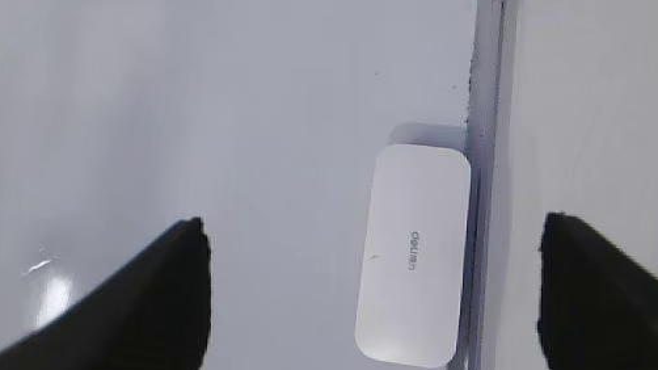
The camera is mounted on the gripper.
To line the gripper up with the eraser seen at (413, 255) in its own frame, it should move 1.1 in right and 6.4 in down.
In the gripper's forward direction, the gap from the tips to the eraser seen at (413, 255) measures 8.8 in.
